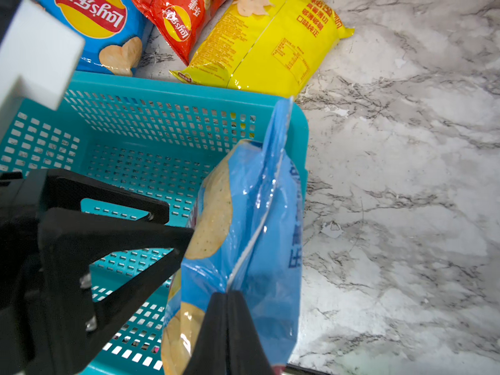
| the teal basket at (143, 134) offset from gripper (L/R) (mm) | left: 115 |
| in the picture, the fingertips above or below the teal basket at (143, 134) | below |
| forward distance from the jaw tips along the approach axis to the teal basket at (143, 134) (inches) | 9.4 |
